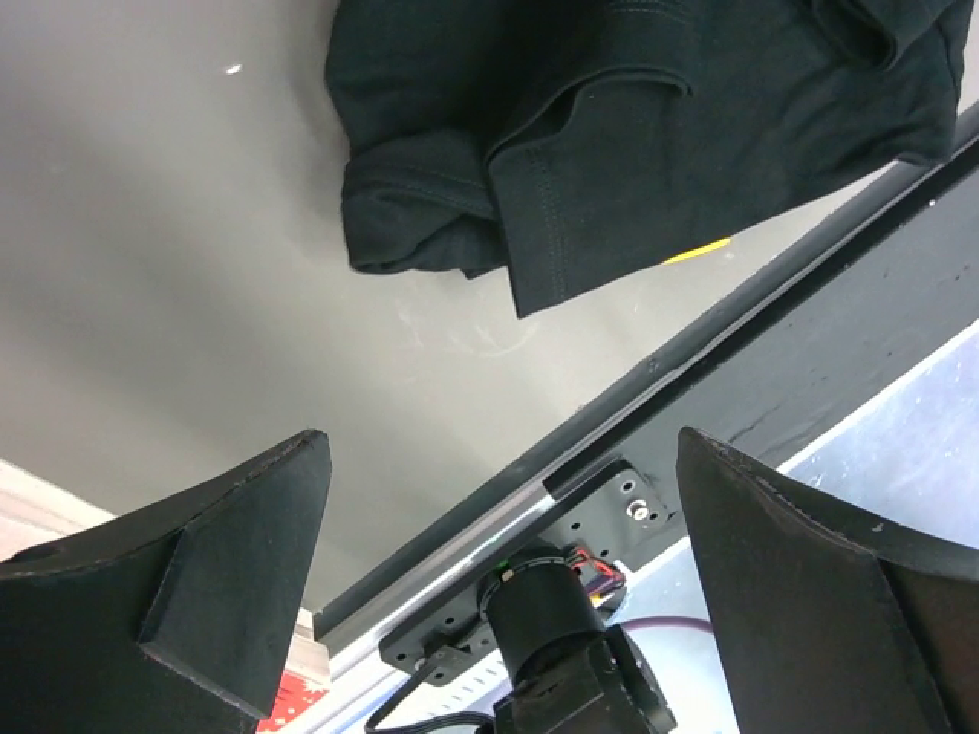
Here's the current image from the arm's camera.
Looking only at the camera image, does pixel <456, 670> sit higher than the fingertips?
No.
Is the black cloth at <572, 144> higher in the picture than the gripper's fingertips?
Yes.
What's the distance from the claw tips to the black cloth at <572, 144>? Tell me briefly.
118 mm.
